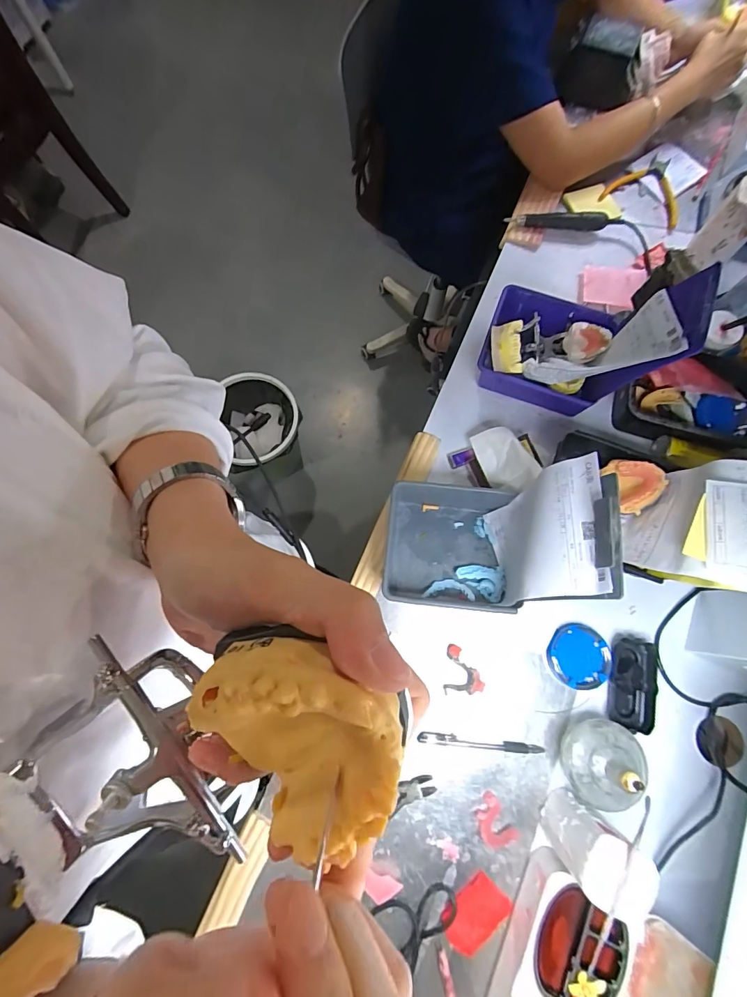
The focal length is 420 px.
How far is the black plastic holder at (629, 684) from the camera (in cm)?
54.2
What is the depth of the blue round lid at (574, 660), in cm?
55.8
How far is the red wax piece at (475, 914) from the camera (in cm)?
49.6
